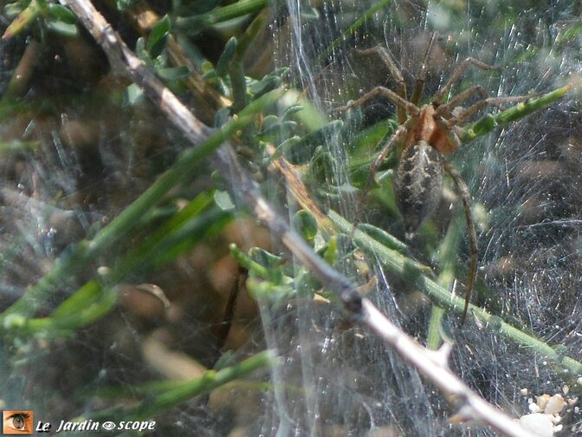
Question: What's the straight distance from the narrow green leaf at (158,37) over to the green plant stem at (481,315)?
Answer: 4.1 cm

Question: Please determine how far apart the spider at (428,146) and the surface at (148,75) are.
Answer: 3.1 cm

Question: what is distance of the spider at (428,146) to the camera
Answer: 9.5 cm

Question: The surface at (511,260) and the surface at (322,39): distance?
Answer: 3.1 cm

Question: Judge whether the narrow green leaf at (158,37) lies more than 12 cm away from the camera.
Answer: nope

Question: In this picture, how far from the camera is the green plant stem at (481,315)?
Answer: 9.1 cm

